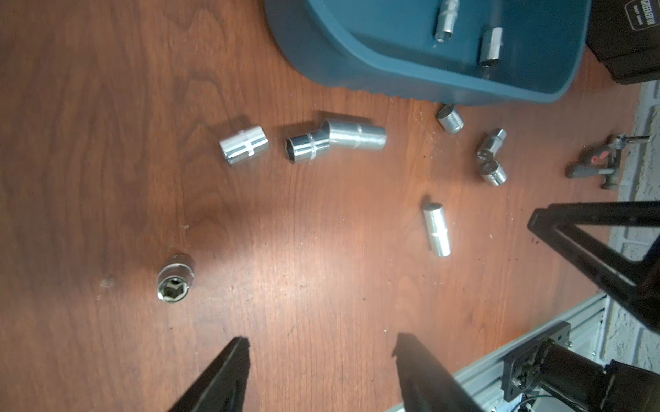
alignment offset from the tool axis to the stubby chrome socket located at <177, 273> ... left by 0.076 m and up by 0.007 m
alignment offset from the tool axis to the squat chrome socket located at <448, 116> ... right by 0.109 m and up by 0.064 m
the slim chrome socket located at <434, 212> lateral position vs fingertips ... right by 0.100 m
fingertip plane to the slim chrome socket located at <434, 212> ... 0.127 m
